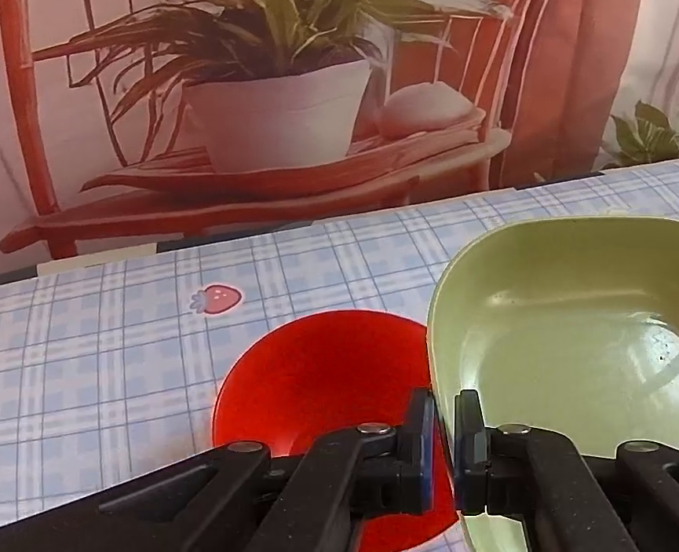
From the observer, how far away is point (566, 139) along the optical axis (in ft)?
1.833

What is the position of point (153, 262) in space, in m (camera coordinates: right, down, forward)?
(-0.126, -0.008, 0.381)

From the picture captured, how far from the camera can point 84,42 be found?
354mm

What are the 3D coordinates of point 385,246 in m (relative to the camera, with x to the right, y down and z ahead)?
(0.030, -0.019, 0.383)

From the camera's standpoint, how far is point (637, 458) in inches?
3.35

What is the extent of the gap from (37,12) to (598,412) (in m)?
0.394

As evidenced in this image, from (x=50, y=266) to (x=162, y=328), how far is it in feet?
0.420

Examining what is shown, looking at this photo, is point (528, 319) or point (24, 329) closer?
point (528, 319)

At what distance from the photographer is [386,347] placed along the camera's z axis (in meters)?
0.274

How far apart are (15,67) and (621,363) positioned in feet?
1.340

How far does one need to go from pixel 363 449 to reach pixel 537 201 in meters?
0.355

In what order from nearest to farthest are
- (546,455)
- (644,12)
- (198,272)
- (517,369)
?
(546,455) → (517,369) → (198,272) → (644,12)

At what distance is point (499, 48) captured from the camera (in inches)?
18.05

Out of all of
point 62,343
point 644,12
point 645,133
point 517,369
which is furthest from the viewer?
point 645,133

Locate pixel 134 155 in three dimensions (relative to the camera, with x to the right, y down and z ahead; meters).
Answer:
(-0.162, -0.092, 0.434)

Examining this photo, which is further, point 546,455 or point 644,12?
point 644,12

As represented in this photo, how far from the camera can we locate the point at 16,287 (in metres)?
0.369

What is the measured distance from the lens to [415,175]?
1.727ft

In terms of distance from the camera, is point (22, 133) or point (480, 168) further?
point (480, 168)

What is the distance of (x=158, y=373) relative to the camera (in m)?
0.316

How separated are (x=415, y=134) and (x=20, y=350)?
14.10 inches

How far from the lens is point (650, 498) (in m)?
0.073
